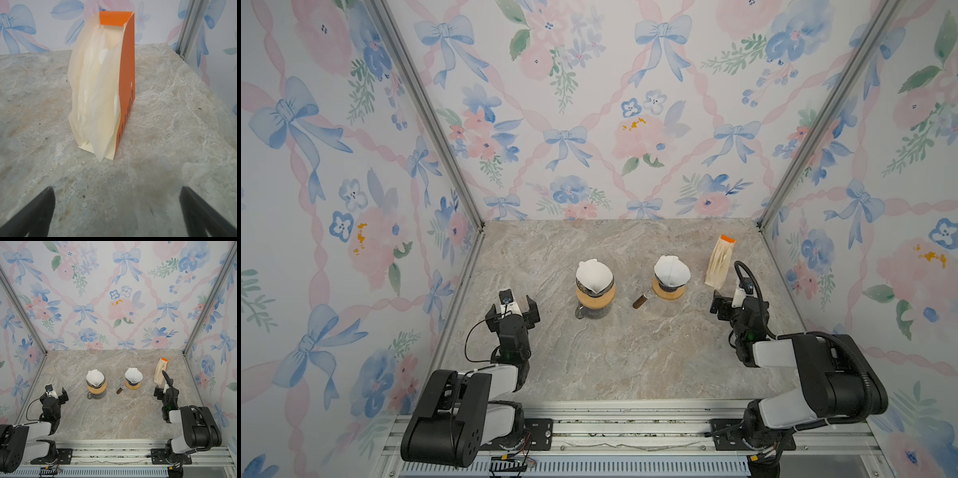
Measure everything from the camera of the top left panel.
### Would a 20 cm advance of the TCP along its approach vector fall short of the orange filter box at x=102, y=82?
nope

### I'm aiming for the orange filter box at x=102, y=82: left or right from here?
left

